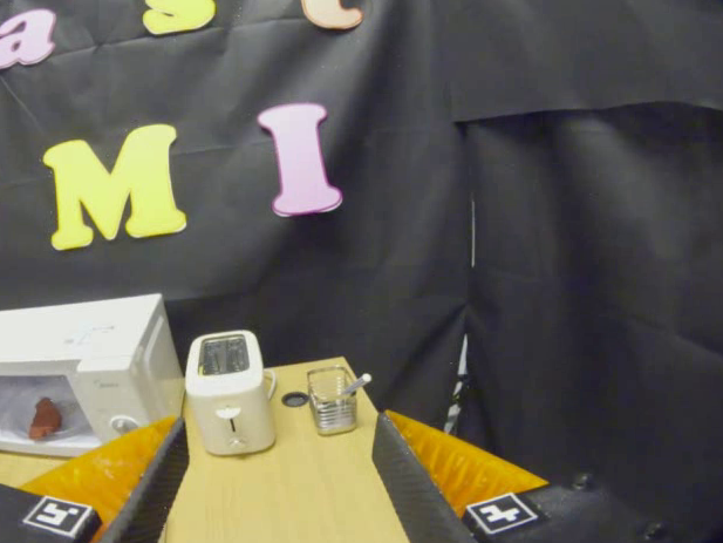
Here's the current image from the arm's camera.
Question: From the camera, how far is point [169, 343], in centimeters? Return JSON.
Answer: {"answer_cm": 63.3}

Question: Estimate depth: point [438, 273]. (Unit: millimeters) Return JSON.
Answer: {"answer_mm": 1021}

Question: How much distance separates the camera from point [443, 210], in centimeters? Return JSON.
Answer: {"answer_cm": 96.8}

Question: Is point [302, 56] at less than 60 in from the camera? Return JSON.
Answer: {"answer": true}

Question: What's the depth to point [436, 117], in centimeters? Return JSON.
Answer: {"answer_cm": 90.2}

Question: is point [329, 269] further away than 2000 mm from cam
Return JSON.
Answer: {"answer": false}

